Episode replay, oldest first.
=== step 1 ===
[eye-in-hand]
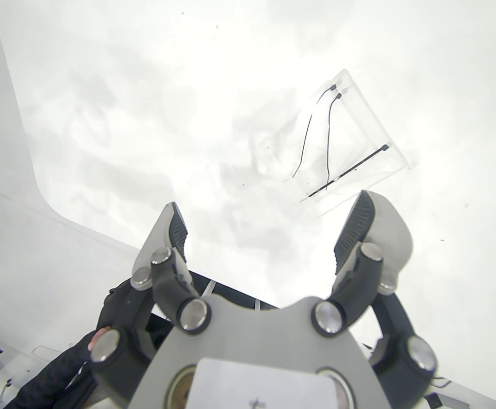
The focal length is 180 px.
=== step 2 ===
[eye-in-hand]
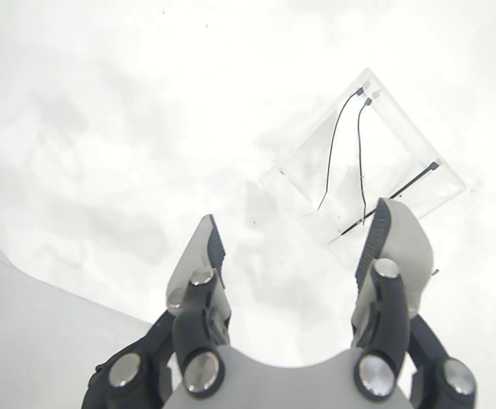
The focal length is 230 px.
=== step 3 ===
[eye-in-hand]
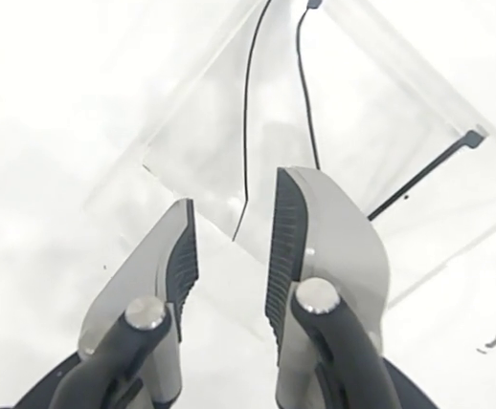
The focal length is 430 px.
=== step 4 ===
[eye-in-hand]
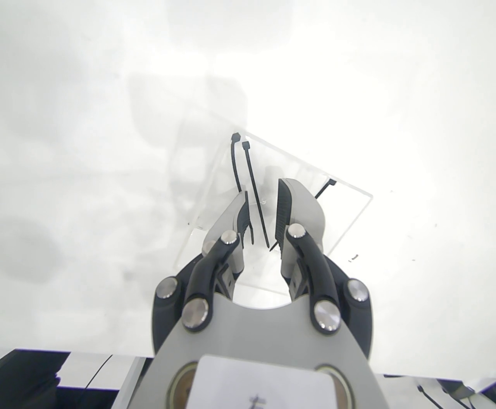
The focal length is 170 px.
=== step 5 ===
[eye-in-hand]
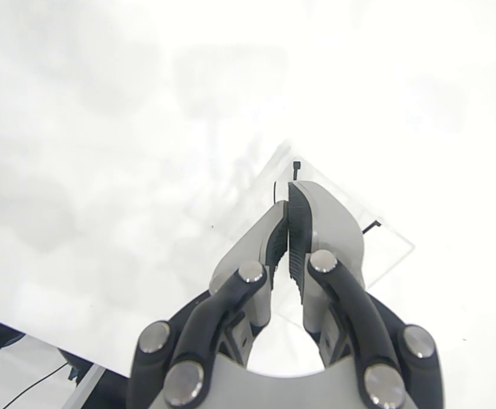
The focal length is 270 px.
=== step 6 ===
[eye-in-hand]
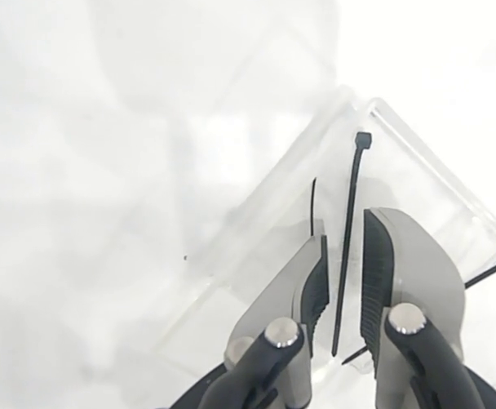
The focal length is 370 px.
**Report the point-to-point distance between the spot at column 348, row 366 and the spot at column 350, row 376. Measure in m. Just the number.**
0.006

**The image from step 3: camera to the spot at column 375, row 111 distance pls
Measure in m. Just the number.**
0.149

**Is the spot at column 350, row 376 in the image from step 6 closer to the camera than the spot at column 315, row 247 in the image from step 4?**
no

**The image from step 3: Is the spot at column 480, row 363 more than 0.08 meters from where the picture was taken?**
yes

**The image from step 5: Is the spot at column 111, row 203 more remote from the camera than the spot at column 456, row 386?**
no

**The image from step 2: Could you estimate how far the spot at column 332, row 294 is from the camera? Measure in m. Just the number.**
0.214

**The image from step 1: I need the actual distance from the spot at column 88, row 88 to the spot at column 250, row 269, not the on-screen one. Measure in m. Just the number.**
0.310

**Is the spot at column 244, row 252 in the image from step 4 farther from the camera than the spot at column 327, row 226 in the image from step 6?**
yes

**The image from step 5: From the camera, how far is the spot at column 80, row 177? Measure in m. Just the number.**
0.198

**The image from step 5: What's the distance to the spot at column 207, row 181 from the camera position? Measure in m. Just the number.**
0.187

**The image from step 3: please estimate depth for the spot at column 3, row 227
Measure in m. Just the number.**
0.177

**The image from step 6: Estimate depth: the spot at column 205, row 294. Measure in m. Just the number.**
0.150

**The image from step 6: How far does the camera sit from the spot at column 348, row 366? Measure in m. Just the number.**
0.152

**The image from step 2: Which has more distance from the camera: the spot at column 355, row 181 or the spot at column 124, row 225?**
spot at column 124, row 225

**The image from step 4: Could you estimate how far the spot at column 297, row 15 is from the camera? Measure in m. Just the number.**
0.098

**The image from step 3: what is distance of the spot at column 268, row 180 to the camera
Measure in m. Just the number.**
0.162

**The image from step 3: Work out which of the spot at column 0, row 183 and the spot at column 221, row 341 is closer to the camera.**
spot at column 0, row 183

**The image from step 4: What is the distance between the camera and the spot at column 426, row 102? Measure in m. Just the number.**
0.127

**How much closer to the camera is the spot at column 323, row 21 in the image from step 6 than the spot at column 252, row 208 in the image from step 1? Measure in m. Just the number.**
0.124

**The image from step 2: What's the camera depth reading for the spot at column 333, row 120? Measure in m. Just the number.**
0.163

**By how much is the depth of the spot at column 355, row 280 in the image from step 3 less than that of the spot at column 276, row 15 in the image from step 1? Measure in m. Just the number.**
0.044

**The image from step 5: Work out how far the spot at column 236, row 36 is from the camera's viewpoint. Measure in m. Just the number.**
0.149

